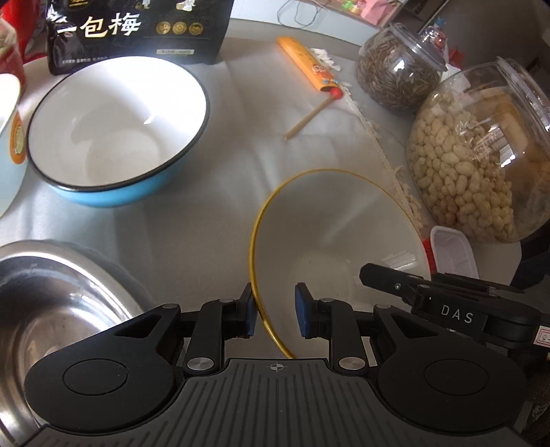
(1) what is distance between the surface at 132,326 and the surface at 213,18
[centimetres]
Solution: 32.6 centimeters
(2) How far away does the surface at 297,37 sit from the point where this was shot in centimetres?
Solution: 132.4 centimeters
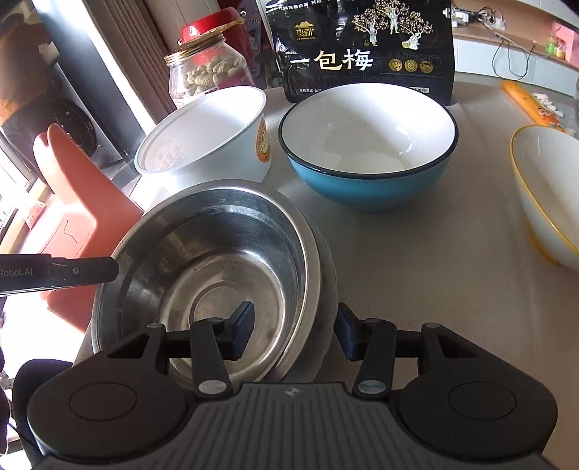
(3) what is distance between the surface at 165,137 and the surface at 243,104
[centimetres]
Solution: 10.1 centimeters
(4) How far away does the surface at 243,104 sit from the point where this was shot in centimetres?
Solution: 27.2 centimeters
